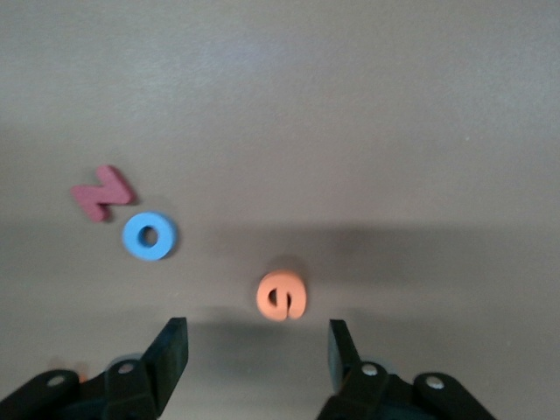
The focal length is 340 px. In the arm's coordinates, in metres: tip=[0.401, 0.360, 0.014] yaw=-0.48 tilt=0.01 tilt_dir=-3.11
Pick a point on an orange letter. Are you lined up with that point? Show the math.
Orange letter: pixel (283, 283)
Spot straight below the gripper: (262, 313)
Offset right in the image ≈ 0.011 m
Offset up in the image ≈ 0.019 m
Image right, in the arm's axes = (cos(yaw), sin(yaw)) = (cos(-0.48), sin(-0.48)) = (0.887, -0.462)
Image up, in the arm's axes = (-sin(yaw), cos(yaw)) = (0.462, 0.887)
Move = offset right · image right + offset up · image up = 0.011 · (0.887, -0.462) + 0.019 · (0.462, 0.887) = (0.019, 0.012) m
Target = tip + move = (0.401, 0.360) + (0.019, 0.012) = (0.420, 0.372) m
Distance to move = √(0.019² + 0.012²) = 0.022 m
Lined up (within 0.02 m)? 0.022 ≥ 0.02, so no
